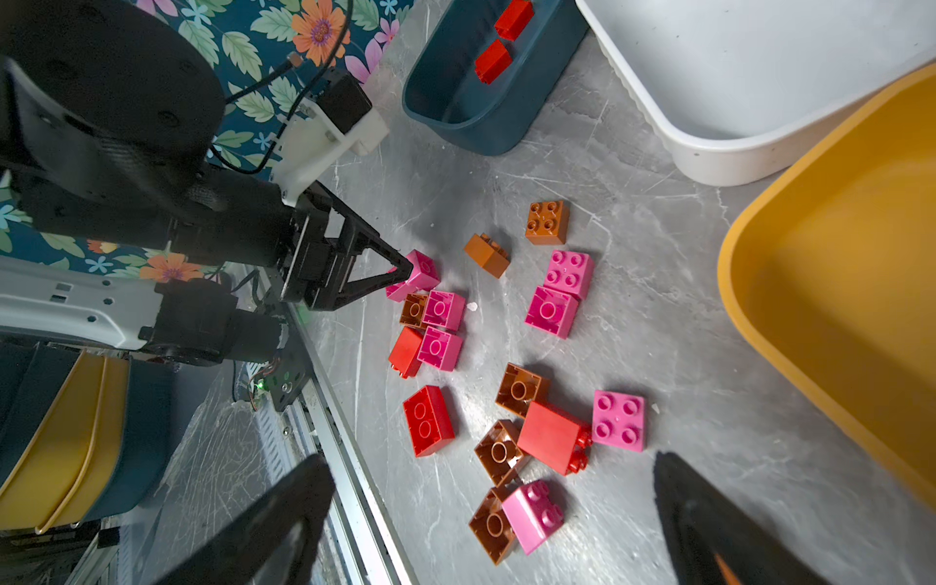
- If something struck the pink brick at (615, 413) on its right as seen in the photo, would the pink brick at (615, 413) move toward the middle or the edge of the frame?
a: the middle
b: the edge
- a: the middle
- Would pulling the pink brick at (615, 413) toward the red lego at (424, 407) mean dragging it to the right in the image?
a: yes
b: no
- b: no
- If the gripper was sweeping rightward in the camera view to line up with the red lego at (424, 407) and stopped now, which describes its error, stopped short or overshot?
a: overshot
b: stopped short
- a: overshot
